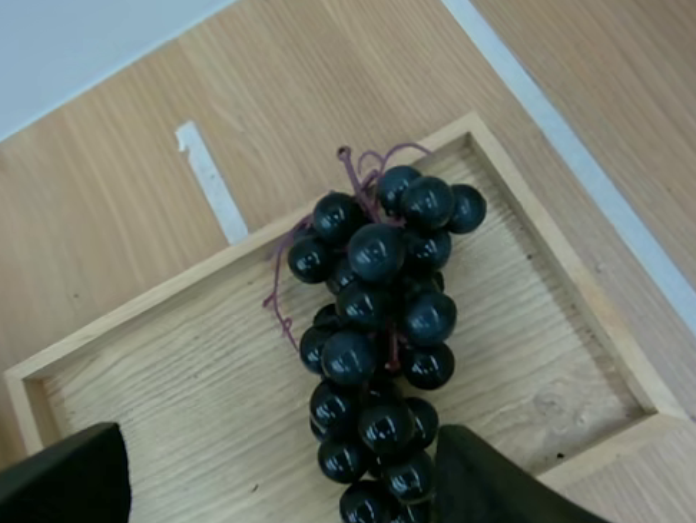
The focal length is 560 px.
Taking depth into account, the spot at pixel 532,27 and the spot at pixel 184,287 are 22.1 cm apart.
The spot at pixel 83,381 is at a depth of 27.4 cm.
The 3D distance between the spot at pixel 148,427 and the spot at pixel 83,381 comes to 4.3 cm.
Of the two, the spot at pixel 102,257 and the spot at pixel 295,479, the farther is the spot at pixel 102,257.
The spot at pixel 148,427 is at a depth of 26.2 cm.
